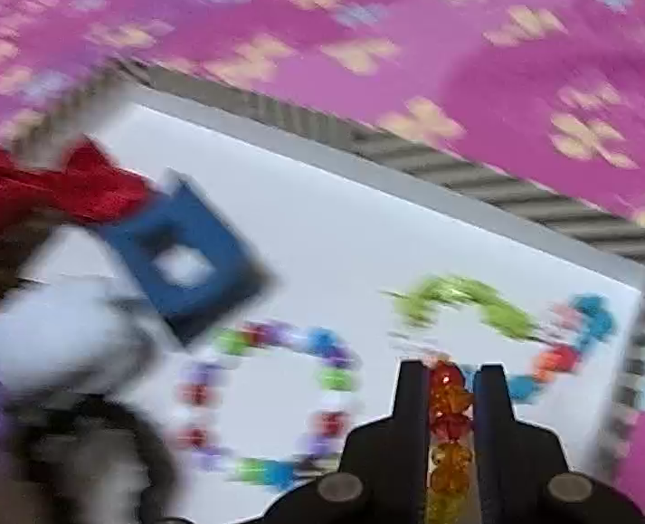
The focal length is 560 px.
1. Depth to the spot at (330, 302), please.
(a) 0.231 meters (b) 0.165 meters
a
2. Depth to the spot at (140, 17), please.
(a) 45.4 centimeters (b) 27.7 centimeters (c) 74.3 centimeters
a
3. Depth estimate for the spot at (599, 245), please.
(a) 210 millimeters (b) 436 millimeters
a
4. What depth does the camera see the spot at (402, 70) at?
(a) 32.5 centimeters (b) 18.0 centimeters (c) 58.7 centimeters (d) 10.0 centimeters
a
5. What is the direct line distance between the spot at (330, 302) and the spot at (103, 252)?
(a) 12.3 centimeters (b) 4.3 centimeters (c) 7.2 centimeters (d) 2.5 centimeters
a
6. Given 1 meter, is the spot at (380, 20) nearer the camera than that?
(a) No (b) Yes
b
